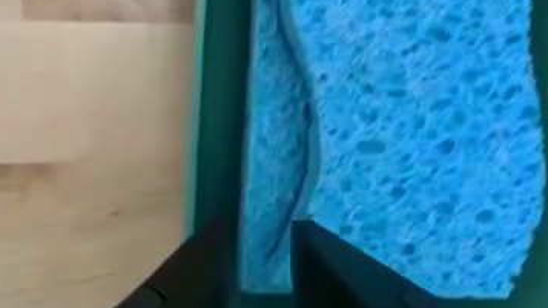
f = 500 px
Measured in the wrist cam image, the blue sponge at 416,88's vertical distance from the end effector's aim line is 1.2 in up.
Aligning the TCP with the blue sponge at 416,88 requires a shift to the right.
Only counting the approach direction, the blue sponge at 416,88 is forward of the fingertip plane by 0.8 in.
